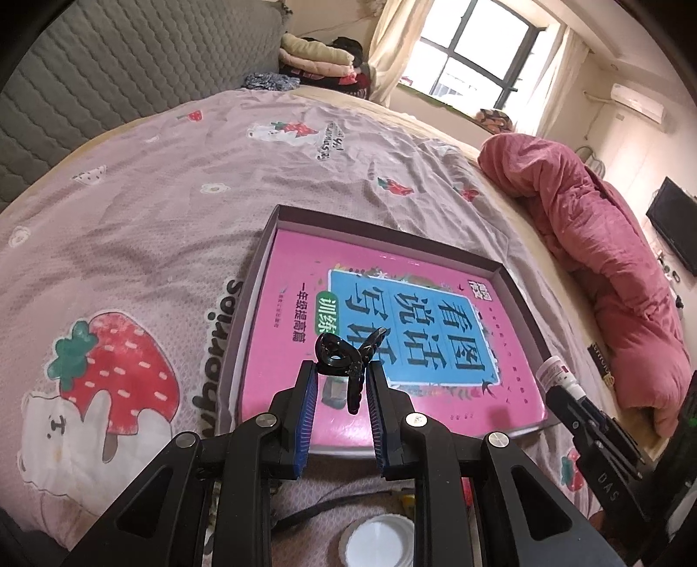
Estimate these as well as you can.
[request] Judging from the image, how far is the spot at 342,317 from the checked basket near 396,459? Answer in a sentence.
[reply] I can't find the checked basket in this picture.
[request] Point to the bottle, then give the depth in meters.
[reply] 556,371, 0.156 metres
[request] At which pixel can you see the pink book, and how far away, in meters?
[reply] 301,271, 0.242 metres
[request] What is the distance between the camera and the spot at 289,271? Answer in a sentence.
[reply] The depth is 0.237 metres.
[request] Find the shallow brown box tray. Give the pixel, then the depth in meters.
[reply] 261,248, 0.215 metres
